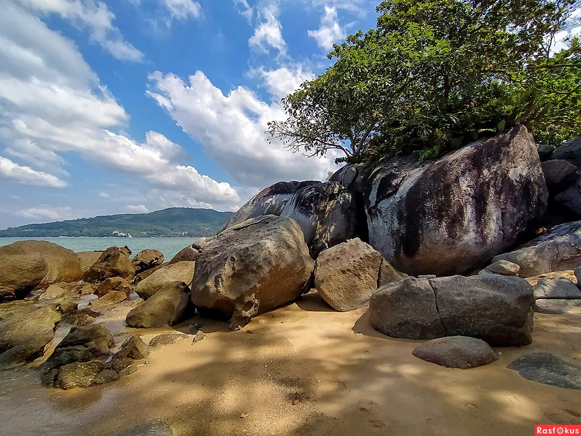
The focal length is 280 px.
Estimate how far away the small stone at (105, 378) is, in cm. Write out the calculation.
Endpoints: (91, 383), (119, 377)
Actual size ≈ 34.9 cm
Size in the image = √((119 − 91)² + (383 − 377)²) = 29 px
Distance from the camera = focal length × actual size ÷ size in the image = 280 × 34.9 ÷ 29 = 337.0 cm
